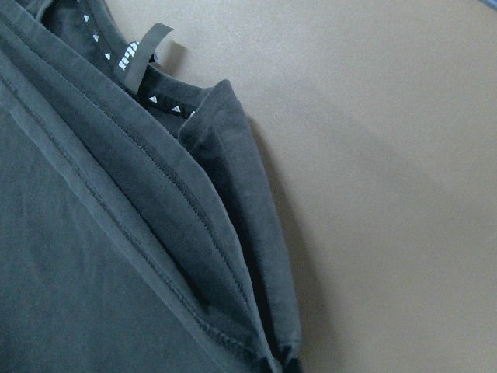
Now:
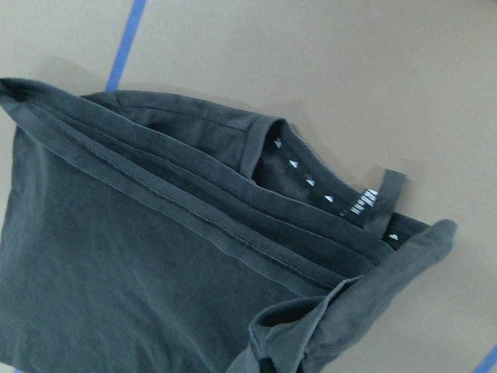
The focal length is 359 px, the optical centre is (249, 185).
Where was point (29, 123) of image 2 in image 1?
out of view
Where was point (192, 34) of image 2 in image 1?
out of view
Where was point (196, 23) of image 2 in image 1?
out of view
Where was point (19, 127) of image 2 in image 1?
out of view
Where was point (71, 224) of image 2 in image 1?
out of view
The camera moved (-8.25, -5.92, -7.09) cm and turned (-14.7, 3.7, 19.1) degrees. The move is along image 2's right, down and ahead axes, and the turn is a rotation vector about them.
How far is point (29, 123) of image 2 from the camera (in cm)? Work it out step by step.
In image 1: out of view, so can't triangulate
Depth ≈ 32.9 cm
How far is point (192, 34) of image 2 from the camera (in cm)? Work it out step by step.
In image 1: out of view, so can't triangulate
Depth ≈ 29.0 cm
